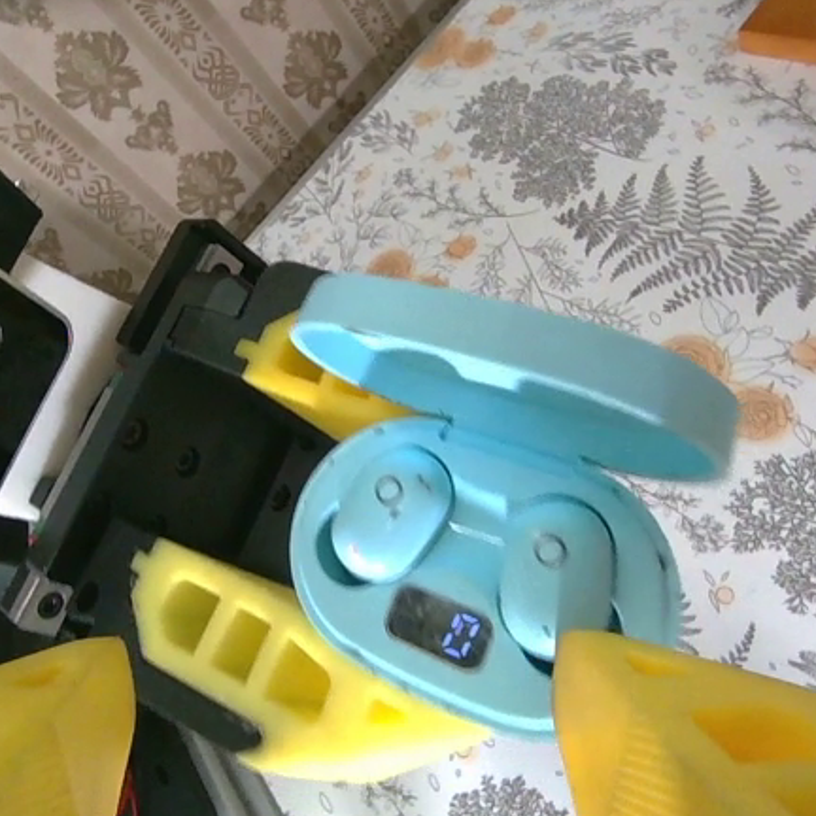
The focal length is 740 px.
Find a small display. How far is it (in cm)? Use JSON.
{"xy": [437, 628], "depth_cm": 10.2}
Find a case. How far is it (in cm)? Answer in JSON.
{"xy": [499, 580], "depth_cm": 10.0}
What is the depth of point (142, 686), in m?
0.126
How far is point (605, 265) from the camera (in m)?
0.437
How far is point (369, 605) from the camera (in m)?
0.106
